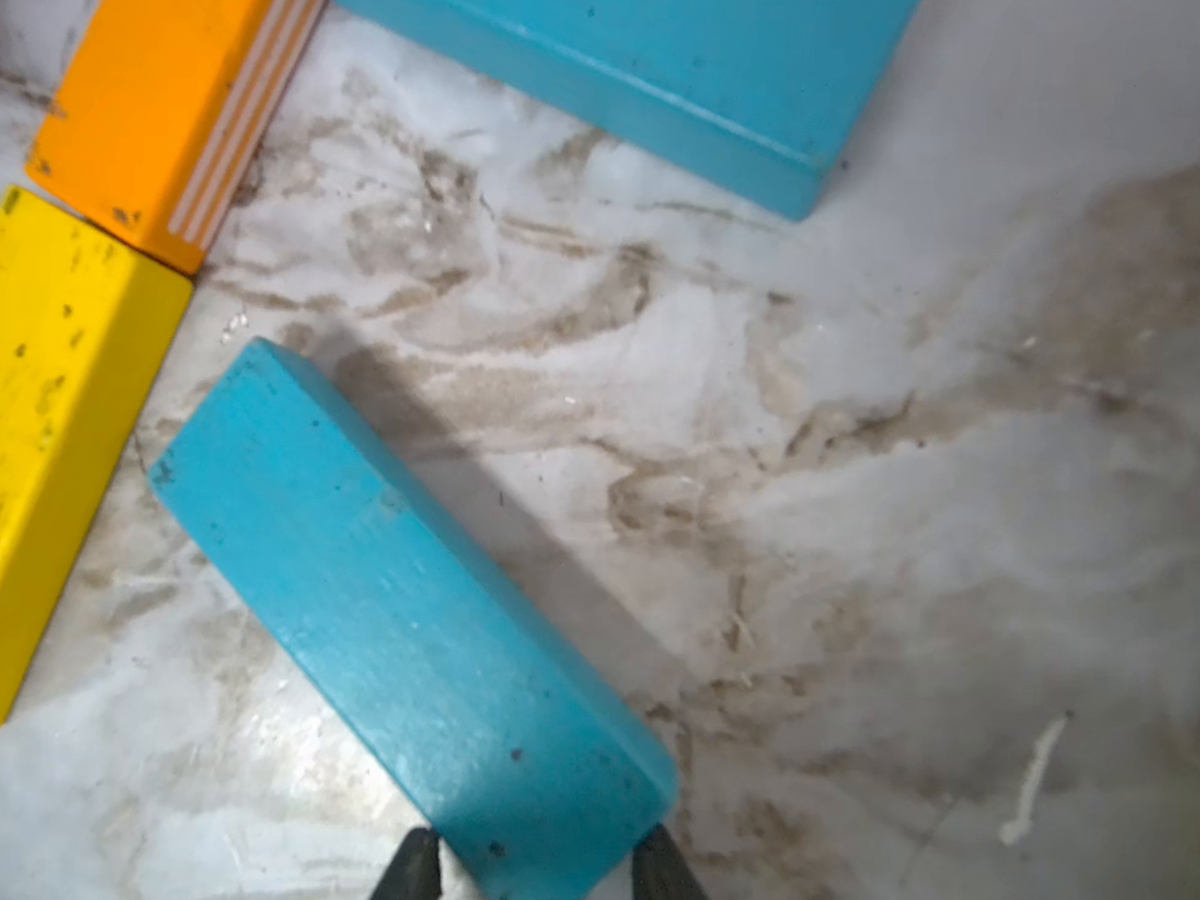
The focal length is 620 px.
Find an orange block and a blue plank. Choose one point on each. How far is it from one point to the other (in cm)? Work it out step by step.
Orange block: at (167, 100), depth ≈ 10.0 cm
Blue plank: at (541, 778), depth ≈ 8.6 cm
Offset across the image ≈ 11.4 cm
Depth offset = 10.0 - 8.6 = 1.4 cm
Straight-line distance = √(offset across the image² + depth offset²) = √(11.4² + 1.4²) = 11.5 cm
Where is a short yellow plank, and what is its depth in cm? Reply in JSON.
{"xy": [68, 315], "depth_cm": 10.2}
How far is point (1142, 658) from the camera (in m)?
0.085
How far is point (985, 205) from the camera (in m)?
0.090
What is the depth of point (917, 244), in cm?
9.2
